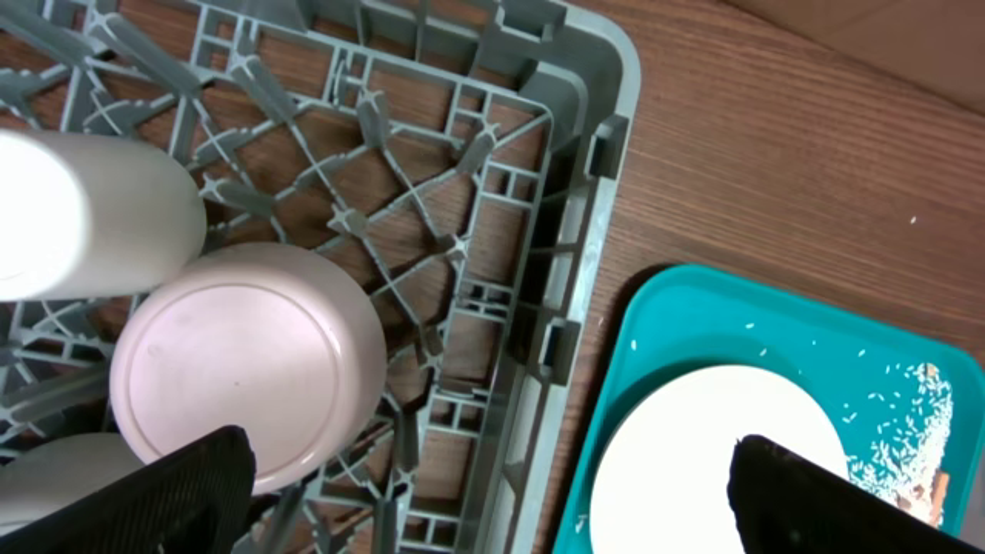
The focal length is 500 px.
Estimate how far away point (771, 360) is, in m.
0.353
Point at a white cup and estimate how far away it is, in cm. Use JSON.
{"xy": [100, 202], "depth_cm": 17.4}
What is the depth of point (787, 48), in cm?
35.3
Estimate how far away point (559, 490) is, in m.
0.330
